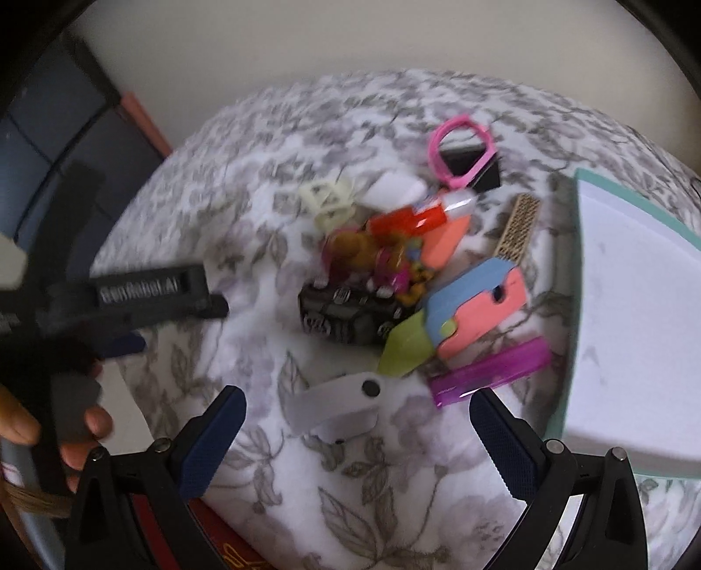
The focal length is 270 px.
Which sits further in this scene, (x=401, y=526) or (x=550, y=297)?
(x=550, y=297)

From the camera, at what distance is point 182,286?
99mm

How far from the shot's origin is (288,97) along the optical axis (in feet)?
1.444

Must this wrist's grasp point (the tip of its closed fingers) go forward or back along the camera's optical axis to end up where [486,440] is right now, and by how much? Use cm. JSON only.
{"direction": "back", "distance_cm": 4.1}

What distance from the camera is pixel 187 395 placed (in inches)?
8.01

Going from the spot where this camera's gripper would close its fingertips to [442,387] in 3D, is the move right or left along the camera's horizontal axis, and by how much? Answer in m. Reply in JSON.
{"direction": "right", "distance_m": 0.050}

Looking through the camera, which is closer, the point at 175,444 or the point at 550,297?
the point at 175,444

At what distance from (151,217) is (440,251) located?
0.522 meters

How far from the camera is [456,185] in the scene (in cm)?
17.3

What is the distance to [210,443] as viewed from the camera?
0.242 ft

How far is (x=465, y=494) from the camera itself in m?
0.125

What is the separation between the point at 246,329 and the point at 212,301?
0.209ft

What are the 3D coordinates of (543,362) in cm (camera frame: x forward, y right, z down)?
(13.5, 11.6, 3.3)

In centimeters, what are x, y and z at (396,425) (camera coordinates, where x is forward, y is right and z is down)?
(15.5, 2.5, 7.2)

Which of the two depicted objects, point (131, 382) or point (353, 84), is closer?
point (131, 382)

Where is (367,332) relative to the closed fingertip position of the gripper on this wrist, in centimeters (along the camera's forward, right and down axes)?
(3.1, 0.6, -2.2)

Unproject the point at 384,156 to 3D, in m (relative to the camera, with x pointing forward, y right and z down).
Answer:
(0.256, 0.032, -0.163)

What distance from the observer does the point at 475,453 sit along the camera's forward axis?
13.4cm

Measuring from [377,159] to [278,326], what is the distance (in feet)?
0.654

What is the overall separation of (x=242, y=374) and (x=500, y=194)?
268 millimetres

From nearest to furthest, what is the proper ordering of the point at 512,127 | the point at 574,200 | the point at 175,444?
the point at 175,444
the point at 574,200
the point at 512,127

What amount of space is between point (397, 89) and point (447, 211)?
1.127 ft

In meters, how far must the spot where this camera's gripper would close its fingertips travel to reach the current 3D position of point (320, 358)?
0.063

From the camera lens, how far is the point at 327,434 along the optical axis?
15.7 cm

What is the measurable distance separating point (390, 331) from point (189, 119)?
1.360 meters

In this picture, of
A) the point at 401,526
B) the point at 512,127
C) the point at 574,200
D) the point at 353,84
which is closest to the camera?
the point at 401,526

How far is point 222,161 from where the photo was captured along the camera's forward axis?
14.80 inches
